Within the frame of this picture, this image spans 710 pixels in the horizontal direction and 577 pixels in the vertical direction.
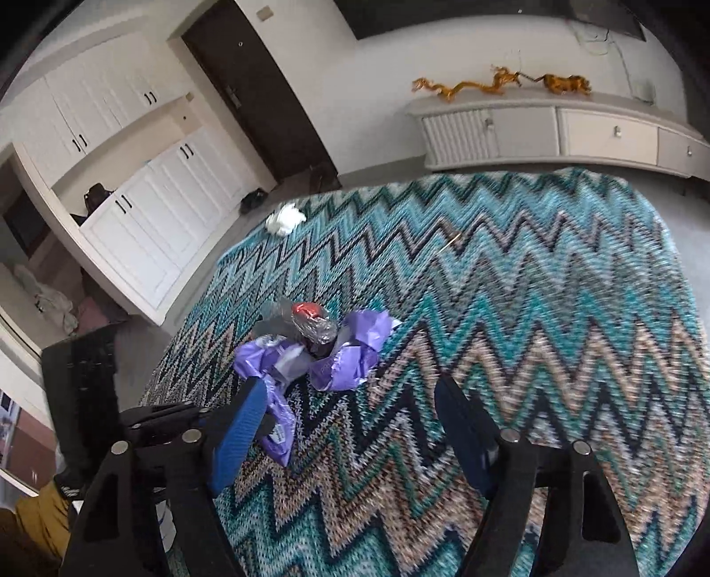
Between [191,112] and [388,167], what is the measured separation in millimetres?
1858

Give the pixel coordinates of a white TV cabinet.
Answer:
(554, 129)

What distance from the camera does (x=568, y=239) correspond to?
0.17 meters

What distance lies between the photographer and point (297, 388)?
20.1cm

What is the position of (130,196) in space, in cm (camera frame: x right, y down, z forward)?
(-151.4, -77.2, 129.9)

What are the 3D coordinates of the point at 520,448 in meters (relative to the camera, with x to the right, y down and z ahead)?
(0.051, 0.041, 0.062)

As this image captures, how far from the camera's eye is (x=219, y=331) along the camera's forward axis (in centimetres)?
29.5

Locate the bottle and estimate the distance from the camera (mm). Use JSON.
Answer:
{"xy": [311, 326], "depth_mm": 194}

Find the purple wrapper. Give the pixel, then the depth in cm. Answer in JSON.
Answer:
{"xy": [346, 355], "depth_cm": 16.4}

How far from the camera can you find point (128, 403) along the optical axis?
1250 mm

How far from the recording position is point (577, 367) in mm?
120

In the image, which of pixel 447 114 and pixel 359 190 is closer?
pixel 359 190

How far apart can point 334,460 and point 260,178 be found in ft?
8.57

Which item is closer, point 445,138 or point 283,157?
point 445,138

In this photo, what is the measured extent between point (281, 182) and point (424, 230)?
2.47 m

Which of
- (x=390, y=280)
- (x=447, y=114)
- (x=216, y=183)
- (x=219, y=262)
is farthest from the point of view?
(x=216, y=183)

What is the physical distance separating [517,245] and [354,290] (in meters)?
0.15

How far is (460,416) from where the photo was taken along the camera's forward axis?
0.08m

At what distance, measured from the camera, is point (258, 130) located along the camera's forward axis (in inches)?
76.44

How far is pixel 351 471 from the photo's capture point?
14.5 cm
